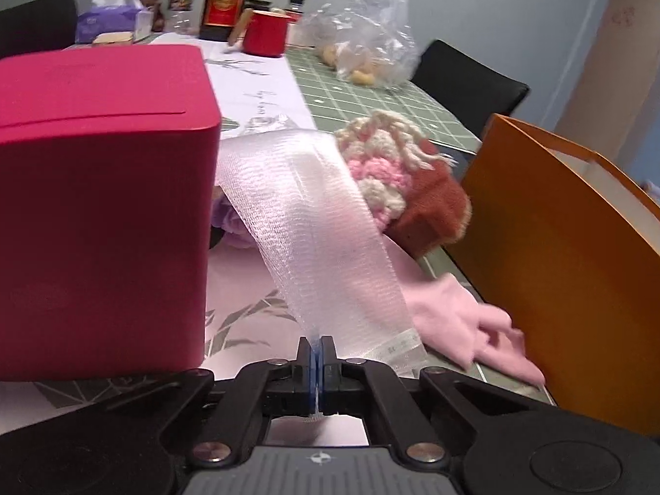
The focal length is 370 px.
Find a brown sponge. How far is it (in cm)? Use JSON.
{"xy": [435, 211], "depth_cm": 20.0}
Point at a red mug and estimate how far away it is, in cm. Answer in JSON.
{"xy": [266, 32], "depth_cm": 60.9}
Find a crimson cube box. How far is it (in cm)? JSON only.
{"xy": [69, 205], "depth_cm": 8.1}
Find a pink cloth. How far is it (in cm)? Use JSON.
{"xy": [459, 318], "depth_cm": 20.7}
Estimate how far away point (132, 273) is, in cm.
10.5
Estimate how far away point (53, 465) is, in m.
0.047
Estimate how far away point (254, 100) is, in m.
0.434
